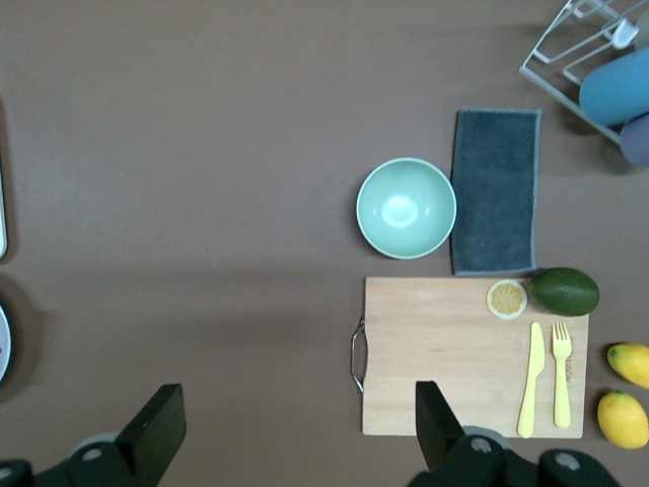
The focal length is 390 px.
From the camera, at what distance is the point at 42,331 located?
587 millimetres

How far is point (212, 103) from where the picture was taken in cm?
56.8

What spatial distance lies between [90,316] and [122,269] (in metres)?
0.09

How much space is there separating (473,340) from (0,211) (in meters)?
0.72

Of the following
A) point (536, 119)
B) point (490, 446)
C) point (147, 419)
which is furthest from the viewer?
point (536, 119)

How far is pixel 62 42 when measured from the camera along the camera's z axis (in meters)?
0.56

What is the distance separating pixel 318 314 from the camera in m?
0.58

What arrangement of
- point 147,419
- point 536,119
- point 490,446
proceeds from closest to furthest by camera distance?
point 490,446
point 147,419
point 536,119

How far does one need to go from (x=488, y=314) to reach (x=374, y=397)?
0.678ft

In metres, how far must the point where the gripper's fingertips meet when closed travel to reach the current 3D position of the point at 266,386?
0.46

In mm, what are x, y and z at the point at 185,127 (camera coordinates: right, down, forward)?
(-207, -172, 570)

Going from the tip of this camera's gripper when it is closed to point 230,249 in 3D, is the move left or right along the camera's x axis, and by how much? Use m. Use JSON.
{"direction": "left", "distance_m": 0.131}

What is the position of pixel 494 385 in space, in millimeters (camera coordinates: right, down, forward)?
(247, 207, 576)

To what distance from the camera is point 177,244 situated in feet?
1.90

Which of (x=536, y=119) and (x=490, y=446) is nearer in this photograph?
(x=490, y=446)

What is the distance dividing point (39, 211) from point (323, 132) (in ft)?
1.44

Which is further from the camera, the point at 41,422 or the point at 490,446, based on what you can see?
the point at 41,422

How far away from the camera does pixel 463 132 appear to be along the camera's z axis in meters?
0.56

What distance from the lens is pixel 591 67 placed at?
1.838 ft

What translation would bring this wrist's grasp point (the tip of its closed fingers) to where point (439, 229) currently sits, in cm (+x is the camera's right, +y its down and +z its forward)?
(16.5, -8.1, 37.3)

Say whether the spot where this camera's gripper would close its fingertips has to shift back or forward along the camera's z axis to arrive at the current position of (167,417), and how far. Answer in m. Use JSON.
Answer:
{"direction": "back", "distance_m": 0.031}

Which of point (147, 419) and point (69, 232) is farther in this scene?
point (69, 232)

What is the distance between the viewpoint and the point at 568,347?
568 mm

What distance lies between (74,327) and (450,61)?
0.68 m

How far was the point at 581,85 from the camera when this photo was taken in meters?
0.51

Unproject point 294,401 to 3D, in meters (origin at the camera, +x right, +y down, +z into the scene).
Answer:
(-0.049, 0.235, 0.589)

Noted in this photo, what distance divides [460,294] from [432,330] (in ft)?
0.22
